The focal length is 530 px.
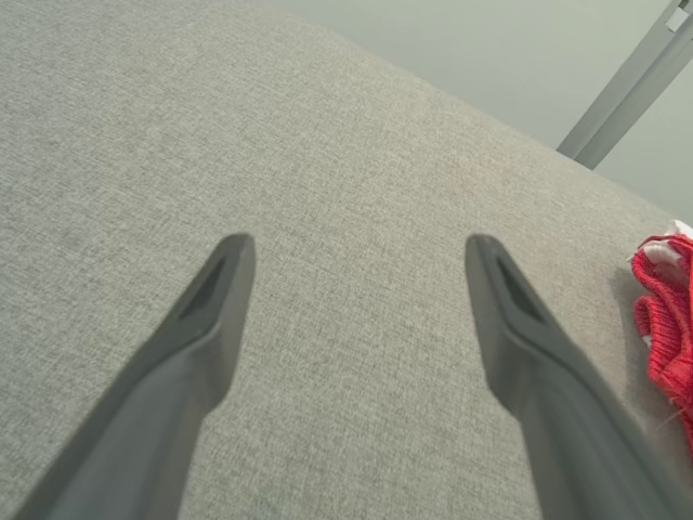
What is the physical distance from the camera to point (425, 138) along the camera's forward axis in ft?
1.127

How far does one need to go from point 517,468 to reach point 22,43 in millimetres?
299

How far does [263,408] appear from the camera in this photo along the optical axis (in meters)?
0.179

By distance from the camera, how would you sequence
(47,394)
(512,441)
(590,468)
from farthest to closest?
1. (512,441)
2. (47,394)
3. (590,468)

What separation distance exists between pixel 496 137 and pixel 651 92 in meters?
0.425

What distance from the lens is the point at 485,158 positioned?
0.361 m

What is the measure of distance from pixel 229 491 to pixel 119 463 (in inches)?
4.14

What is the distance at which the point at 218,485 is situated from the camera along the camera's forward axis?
160 millimetres

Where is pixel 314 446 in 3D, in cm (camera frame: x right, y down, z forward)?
(-1.0, 6.1, 17.7)

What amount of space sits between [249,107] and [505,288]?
0.762ft

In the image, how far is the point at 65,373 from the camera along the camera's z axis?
0.163 meters

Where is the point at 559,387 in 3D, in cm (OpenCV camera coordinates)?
(2.9, 1.7, 7.3)

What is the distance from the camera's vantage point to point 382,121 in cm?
33.5

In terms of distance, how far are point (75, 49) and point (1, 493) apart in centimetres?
22.1

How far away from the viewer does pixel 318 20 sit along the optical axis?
0.723 metres

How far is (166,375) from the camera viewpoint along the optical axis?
0.076 m

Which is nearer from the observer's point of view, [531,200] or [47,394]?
[47,394]

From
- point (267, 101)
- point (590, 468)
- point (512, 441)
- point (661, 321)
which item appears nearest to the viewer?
point (590, 468)

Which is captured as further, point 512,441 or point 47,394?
point 512,441

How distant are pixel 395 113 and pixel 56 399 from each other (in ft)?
0.886

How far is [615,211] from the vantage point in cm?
39.0

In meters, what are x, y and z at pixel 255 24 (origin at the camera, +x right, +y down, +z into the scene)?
(-0.065, -0.173, 0.372)

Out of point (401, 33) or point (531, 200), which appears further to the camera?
point (401, 33)
